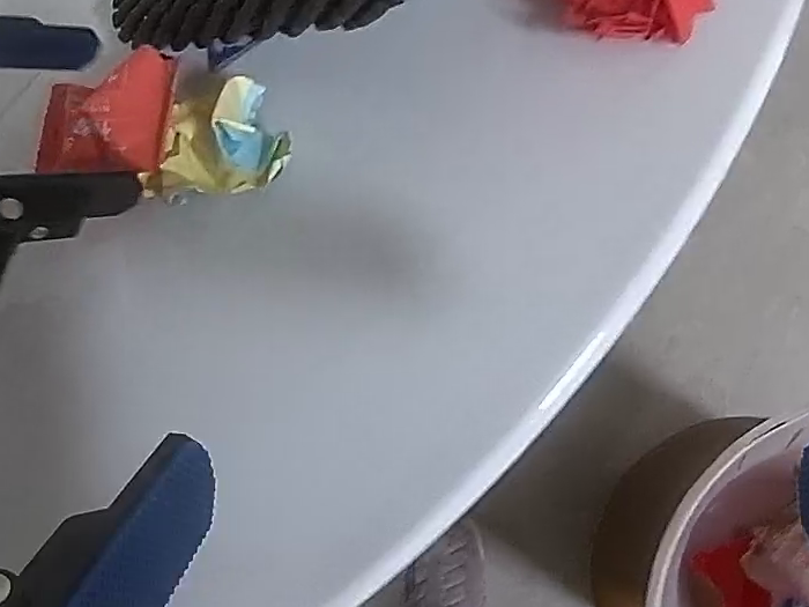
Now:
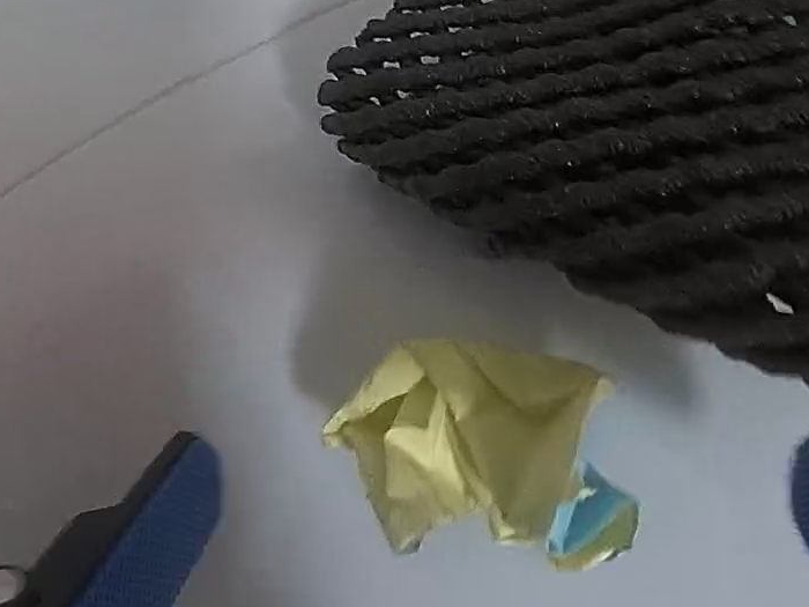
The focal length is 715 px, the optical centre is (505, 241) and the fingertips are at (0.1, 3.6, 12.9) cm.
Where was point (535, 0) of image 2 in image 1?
out of view
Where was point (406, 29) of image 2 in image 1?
out of view
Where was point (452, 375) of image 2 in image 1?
[180, 118]
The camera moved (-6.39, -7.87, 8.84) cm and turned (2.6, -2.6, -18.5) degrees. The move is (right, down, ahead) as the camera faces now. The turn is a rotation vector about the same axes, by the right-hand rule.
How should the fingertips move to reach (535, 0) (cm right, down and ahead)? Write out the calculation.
In image 1: out of view, so can't triangulate
Depth ≈ 12.8 cm
Right of the camera ≈ 0.6 cm
Down from the camera ≈ -4.5 cm
Offset = (right, down, depth) - fingertips = (0.6, -4.5, 12.8) - (0.1, 3.6, 12.9) = (0.5, -8.1, -0.1) cm
Between the fingers? no
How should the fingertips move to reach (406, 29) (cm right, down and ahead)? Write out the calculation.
In image 1: out of view, so can't triangulate
Depth ≈ 14.2 cm
Right of the camera ≈ -2.1 cm
Down from the camera ≈ -4.4 cm
Offset = (right, down, depth) - fingertips = (-2.1, -4.4, 14.2) - (0.1, 3.6, 12.9) = (-2.2, -8.0, 1.3) cm
Between the fingers? no
